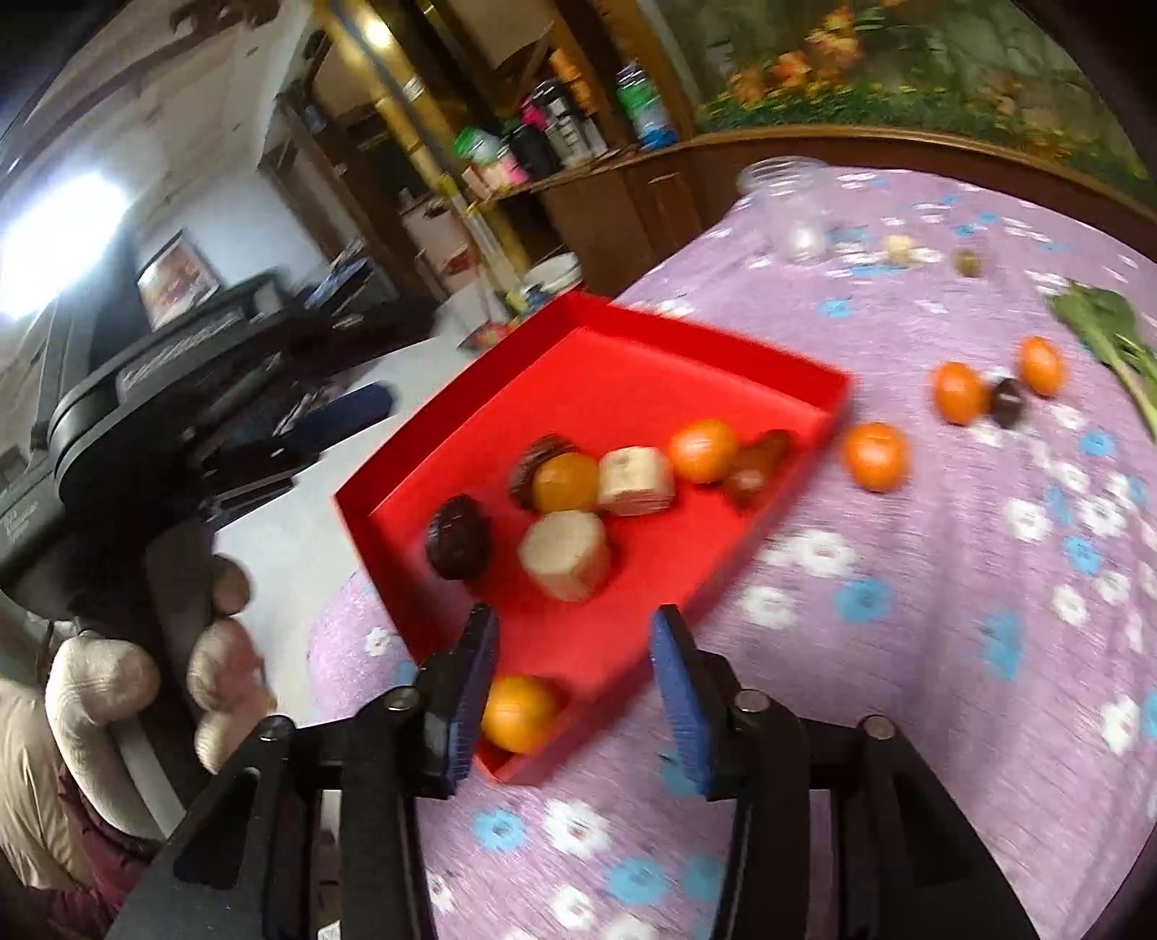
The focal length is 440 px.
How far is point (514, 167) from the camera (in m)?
1.346
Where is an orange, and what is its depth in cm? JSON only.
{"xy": [520, 713], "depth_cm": 14.6}
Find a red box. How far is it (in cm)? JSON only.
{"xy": [596, 373], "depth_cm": 29.3}
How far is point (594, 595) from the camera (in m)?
0.196
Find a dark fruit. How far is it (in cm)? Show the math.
Pixel: (455, 536)
Edges: (427, 537), (490, 537)
Size in the image = 490 - 427 = 63 px
Physical size ~ 3.3 cm
Depth = focal length * physical size / size in the image = 440 * 3.3 / 63 = 23.0 cm
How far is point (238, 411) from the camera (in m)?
0.097
